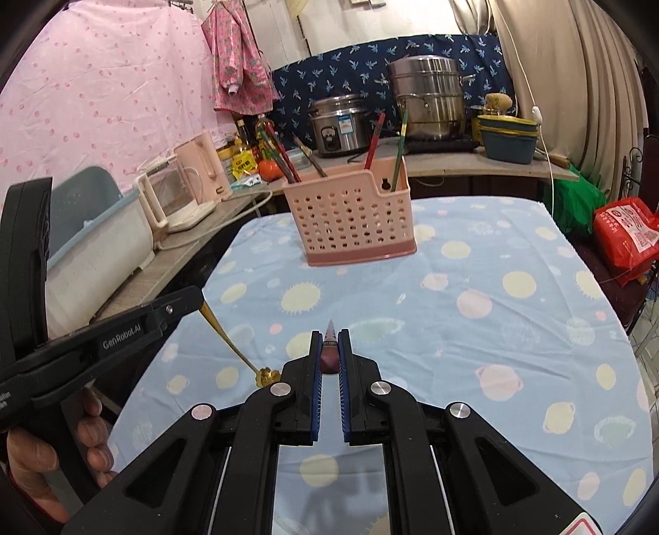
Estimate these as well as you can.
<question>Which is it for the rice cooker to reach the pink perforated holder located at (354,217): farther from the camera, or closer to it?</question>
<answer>closer</answer>
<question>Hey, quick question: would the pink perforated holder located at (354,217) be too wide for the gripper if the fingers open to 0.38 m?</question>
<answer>Nope.</answer>
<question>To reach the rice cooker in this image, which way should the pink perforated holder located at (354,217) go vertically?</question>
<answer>up</answer>
